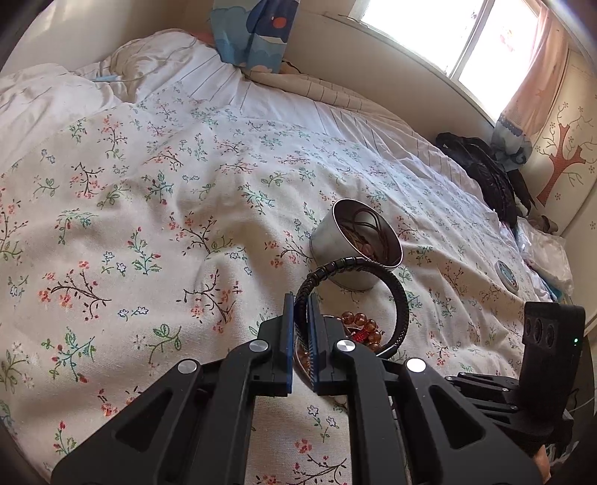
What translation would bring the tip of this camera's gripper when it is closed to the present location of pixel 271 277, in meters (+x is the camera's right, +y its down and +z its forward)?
(-0.022, -0.004, 0.073)

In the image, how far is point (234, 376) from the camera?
0.211 feet

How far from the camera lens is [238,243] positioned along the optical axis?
22.2 centimetres

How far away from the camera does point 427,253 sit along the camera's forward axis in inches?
11.97

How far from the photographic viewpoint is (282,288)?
19.8 centimetres

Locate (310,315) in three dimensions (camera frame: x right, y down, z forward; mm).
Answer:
(7, 34, 102)

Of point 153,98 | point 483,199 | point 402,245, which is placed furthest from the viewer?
point 483,199

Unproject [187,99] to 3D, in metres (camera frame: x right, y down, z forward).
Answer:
(-0.266, -0.350, 0.437)

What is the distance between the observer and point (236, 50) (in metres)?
0.61

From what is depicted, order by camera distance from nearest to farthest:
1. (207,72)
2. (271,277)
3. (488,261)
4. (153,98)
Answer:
1. (271,277)
2. (153,98)
3. (488,261)
4. (207,72)

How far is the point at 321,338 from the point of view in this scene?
85mm

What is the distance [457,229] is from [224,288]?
0.49 metres

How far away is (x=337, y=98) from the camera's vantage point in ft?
2.48

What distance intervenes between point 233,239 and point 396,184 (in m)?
0.38

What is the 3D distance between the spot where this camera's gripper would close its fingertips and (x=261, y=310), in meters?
0.06

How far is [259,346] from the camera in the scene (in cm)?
8.1

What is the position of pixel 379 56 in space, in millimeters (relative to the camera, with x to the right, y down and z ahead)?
(393, -878, 766)

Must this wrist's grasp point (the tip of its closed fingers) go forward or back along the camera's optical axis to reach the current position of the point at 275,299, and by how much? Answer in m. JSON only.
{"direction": "forward", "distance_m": 0.065}

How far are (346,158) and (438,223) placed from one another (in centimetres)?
24.6

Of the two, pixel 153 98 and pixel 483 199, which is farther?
pixel 483 199

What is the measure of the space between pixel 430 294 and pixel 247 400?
0.30m

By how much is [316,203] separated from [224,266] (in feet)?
0.57

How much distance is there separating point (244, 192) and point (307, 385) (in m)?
0.20

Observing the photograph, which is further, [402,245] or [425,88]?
[425,88]

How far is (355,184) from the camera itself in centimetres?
37.4

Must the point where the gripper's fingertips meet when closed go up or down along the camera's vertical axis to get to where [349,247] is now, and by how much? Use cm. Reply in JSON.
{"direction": "up", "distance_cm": 3.1}

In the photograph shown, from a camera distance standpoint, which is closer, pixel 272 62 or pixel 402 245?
pixel 402 245
